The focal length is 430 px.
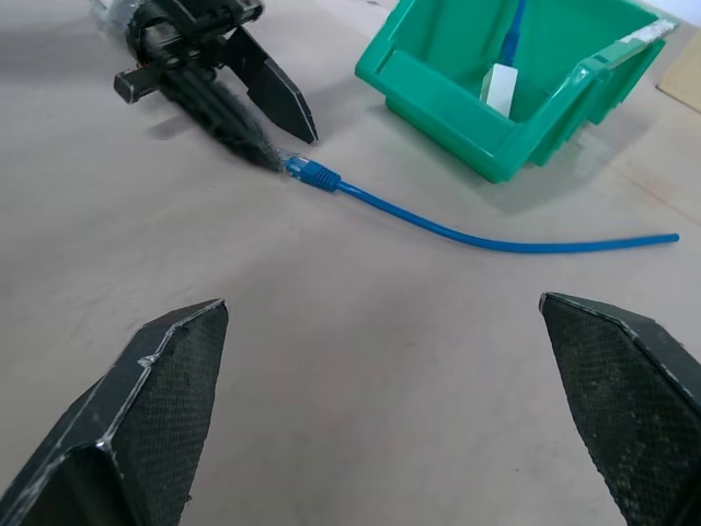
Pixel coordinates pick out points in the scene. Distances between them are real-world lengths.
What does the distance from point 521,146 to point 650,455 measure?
0.19m

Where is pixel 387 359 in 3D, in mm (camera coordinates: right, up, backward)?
(18, -39, -176)

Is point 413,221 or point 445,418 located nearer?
point 445,418

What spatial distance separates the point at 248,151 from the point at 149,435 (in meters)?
0.19

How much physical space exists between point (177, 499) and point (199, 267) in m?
0.13

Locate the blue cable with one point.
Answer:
(459, 236)

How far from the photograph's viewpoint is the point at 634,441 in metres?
0.07

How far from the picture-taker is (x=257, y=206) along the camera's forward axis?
21.6 centimetres

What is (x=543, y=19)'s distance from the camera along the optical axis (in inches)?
12.37

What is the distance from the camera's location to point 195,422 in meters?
0.08

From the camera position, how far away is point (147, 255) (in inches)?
7.41

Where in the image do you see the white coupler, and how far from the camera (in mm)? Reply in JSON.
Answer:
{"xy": [503, 89], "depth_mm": 274}

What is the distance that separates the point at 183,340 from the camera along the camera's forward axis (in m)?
0.08

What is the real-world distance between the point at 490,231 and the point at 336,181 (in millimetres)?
88

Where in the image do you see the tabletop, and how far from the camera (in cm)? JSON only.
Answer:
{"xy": [362, 330], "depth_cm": 18.2}

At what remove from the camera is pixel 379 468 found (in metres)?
0.15

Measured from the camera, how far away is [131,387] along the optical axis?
62 mm

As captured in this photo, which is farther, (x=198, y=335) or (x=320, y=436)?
(x=320, y=436)

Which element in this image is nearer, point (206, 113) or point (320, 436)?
point (320, 436)

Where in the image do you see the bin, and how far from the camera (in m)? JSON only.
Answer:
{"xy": [460, 122], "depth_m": 0.242}

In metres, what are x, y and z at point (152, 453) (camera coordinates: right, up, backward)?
(-0.028, -0.028, -0.064)
